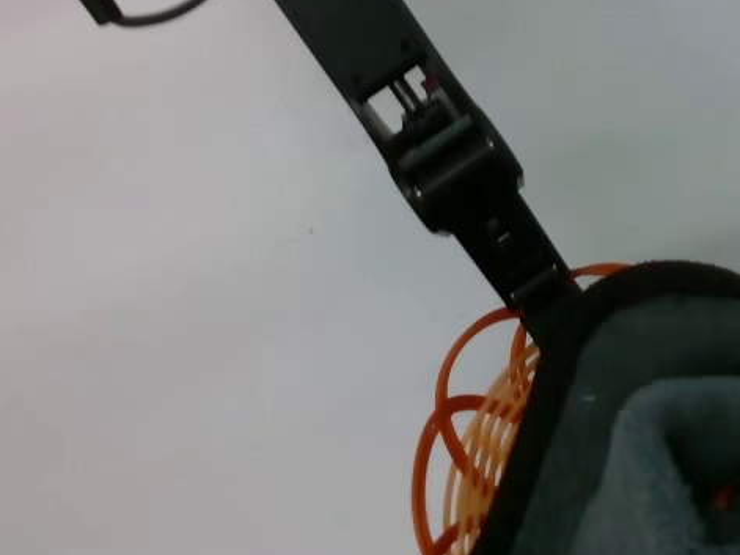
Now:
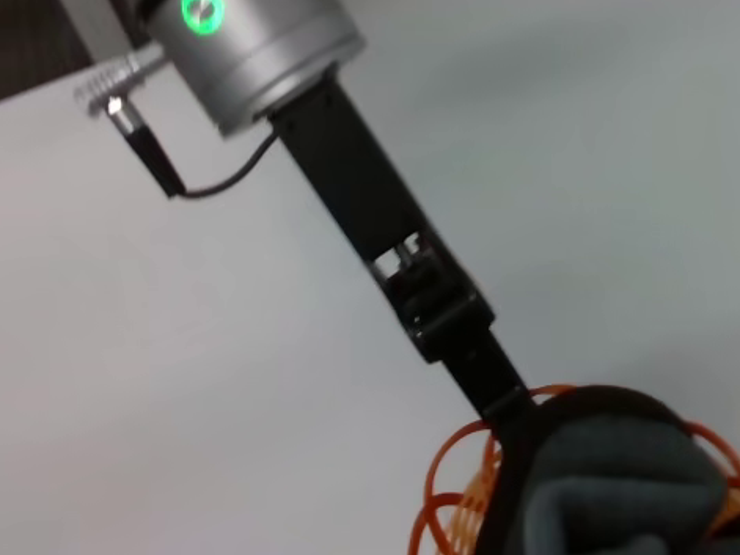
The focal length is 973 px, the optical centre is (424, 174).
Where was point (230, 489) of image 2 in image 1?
[229, 390]
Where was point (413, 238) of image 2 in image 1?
[418, 76]
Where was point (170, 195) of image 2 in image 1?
[101, 23]
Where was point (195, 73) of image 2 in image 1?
out of view
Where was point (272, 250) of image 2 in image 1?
[275, 133]
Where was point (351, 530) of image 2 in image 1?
[361, 435]
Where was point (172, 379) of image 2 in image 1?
[166, 273]
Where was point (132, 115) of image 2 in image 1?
out of view
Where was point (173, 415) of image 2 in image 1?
[168, 311]
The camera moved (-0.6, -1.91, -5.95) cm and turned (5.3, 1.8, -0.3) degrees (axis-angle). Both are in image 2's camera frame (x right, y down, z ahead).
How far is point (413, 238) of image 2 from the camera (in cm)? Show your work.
Match in image 1: (418, 76)
Lens distortion: small
With the camera's turn undone = (418, 76) rotated by (-5.3, -1.8, 0.3) degrees = (388, 166)
Parallax in y = 166 - 238 = -72 px
Pixels from centre = 166 - 174 = -8 px
Depth = (focal length * move down - pixels from centre * move ahead) / parallax = (973 * (-1.91) - (-8) * (-5.95)) / (-72) = (-1858.43 - 47.6) / (-72) = -1906.03 / (-72) = 26.5 cm
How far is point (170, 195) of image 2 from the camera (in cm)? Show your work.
Match in image 1: (101, 23)
Lens distortion: small
With the camera's turn undone = (101, 23) rotated by (-5.3, -1.8, 0.3) degrees = (71, 111)
Parallax in x = 71 - 170 = -99 px
Pixels from centre = 71 - 424 = -353 px
Depth = (focal length * move right - pixels from centre * move ahead) / parallax = (973 * (-0.6) - (-353) * (-5.95)) / (-99) = (-583.8 - 2100.35) / (-99) = -2684.15 / (-99) = 27.1 cm
